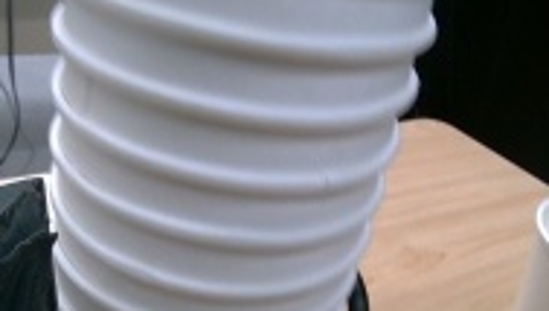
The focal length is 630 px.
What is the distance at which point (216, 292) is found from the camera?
137mm

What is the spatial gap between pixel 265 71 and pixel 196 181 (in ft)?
0.086

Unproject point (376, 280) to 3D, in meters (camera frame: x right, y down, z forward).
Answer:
(0.065, 0.081, 0.404)

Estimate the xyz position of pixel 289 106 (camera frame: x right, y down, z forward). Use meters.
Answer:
(0.003, -0.009, 0.121)

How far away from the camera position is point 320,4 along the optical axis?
113 millimetres

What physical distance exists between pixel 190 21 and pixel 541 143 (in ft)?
4.571

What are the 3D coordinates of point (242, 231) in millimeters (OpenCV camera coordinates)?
(-7, 16, 133)

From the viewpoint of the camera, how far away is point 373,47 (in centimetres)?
12.2

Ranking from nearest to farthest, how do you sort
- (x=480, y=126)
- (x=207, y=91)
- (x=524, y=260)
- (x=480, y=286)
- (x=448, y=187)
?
(x=207, y=91)
(x=480, y=286)
(x=524, y=260)
(x=448, y=187)
(x=480, y=126)

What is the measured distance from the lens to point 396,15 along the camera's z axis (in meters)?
0.124

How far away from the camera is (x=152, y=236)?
13.5 cm

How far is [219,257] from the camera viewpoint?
0.444 feet

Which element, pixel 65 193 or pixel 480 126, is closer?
pixel 65 193

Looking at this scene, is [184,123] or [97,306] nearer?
[184,123]

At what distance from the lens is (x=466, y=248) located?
0.454 metres

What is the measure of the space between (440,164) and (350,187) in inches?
17.80

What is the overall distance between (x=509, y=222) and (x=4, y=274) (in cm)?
47.0

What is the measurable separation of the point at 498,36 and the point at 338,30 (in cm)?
142.8

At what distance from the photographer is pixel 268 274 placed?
0.460ft

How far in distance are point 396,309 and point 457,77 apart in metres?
1.264

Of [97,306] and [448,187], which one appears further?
[448,187]

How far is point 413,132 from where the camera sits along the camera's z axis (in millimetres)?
628

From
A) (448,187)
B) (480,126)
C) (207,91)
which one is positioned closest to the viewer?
(207,91)
